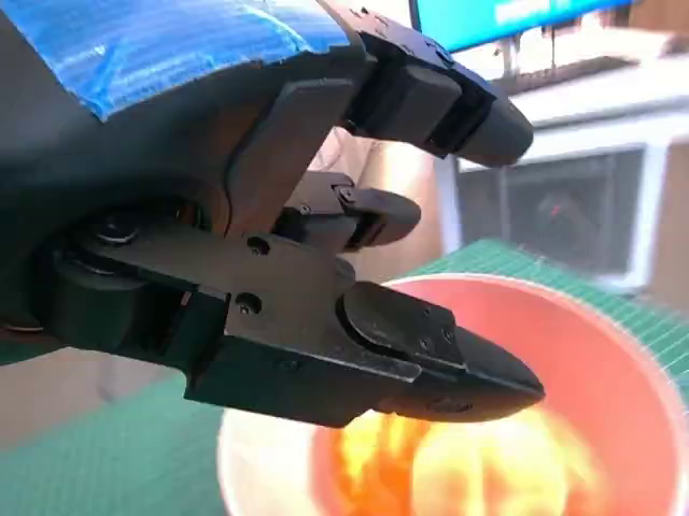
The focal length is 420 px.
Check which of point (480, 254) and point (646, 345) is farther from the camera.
point (480, 254)
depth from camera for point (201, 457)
30.6 cm
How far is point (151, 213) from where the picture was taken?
6.4 cm
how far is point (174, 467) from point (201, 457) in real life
2.0 cm
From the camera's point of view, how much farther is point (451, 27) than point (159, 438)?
57.4 cm
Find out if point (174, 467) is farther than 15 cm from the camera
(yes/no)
yes
